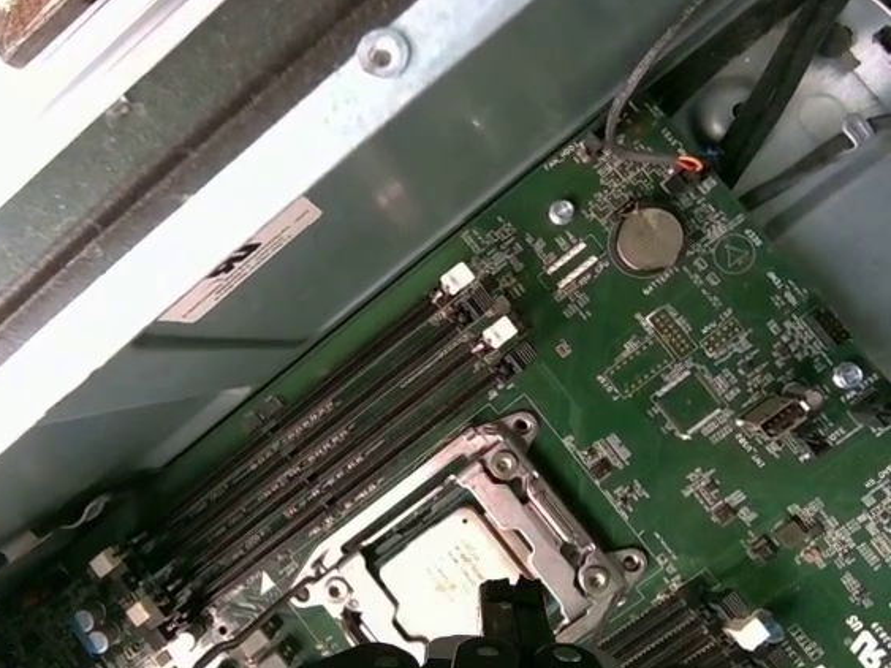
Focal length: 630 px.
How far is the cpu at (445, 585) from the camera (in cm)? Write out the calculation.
Actual span: about 4.2 cm
Opposite edges: (401, 621), (500, 542)
Span in pixels = sqrt((500 - 401)^2 + (621 - 542)^2) = 127 px
Distance from the camera = focal length * actual span / span in pixels = 630 * 4.2 / 127 = 20.8 cm
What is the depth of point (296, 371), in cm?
21.1
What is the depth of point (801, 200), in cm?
20.4
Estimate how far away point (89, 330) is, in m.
0.062
